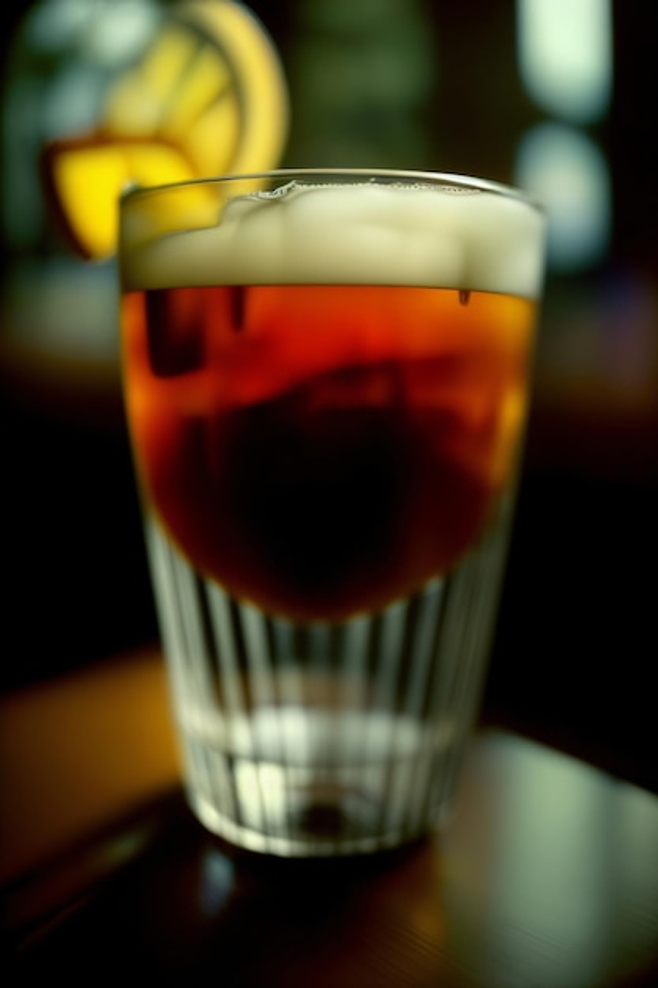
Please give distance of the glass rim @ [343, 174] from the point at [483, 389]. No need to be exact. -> approx. 5 centimeters
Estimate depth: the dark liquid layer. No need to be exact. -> approx. 29 centimeters
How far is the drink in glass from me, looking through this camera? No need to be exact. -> approx. 29 centimeters
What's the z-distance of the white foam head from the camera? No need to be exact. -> approx. 29 centimeters
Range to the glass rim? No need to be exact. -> approx. 29 centimeters
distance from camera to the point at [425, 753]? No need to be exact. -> approx. 31 centimeters
